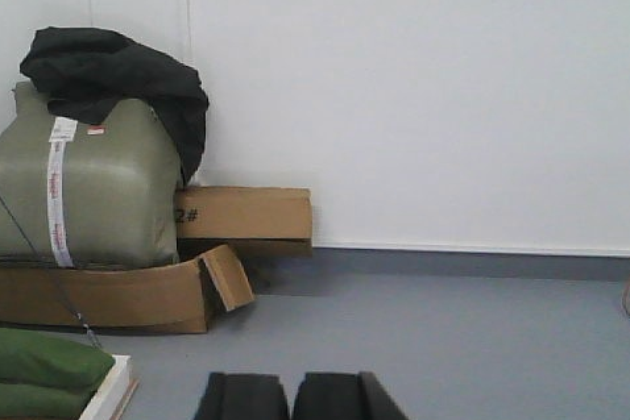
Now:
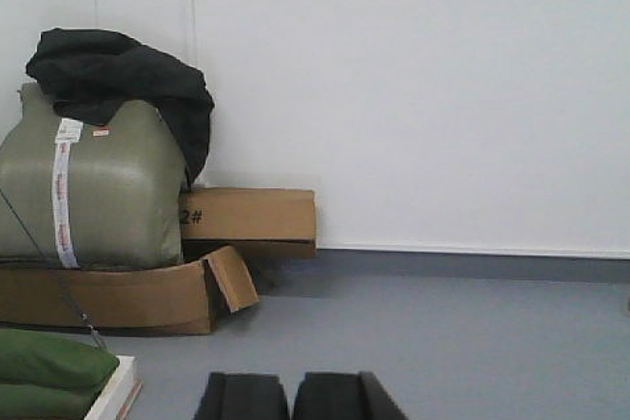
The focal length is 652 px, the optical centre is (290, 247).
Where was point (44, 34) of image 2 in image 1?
[38, 33]
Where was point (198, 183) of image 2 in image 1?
[193, 182]
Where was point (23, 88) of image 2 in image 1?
[16, 87]
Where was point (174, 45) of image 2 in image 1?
[169, 43]
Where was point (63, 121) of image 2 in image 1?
[58, 120]
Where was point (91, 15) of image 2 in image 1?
[86, 13]
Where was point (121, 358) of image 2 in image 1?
[117, 358]
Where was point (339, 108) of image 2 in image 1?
[334, 107]
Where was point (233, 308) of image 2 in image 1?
[229, 307]
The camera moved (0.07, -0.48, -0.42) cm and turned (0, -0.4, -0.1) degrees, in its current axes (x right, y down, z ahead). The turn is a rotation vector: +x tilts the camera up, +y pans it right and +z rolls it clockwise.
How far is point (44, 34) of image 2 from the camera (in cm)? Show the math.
Same point in image 1: (38, 33)
Lens distortion: small
Corrected for the turn = (38, 33) rotated by (0, 0.4, 0.1) degrees = (44, 33)
Disparity in y = 33 - 34 = -1 px, too small to triangulate
Depth: about 209.9 cm
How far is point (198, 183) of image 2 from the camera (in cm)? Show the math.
Same point in image 1: (193, 182)
Lens distortion: small
Corrected for the turn = (193, 182) rotated by (0, 0.4, 0.1) degrees = (198, 182)
Disparity in y = 182 - 183 = -1 px, too small to triangulate
Depth: about 242.9 cm
